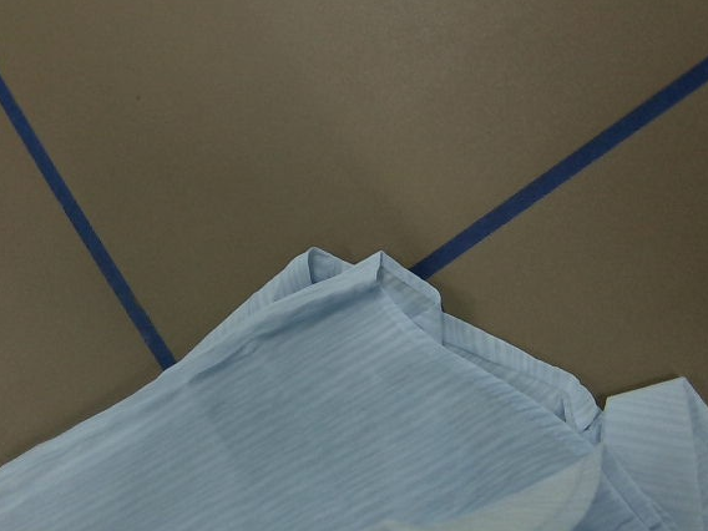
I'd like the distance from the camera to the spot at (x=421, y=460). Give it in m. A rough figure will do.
The depth is 0.30 m.

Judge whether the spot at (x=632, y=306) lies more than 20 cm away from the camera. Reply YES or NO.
YES

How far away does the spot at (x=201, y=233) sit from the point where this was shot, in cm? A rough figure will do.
I'd say 34 cm.

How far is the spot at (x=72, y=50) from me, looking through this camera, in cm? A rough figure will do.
Looks like 37 cm.

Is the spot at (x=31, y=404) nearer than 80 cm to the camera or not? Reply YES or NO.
YES

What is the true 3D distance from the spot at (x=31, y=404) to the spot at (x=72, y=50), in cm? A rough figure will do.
It comes to 22 cm.

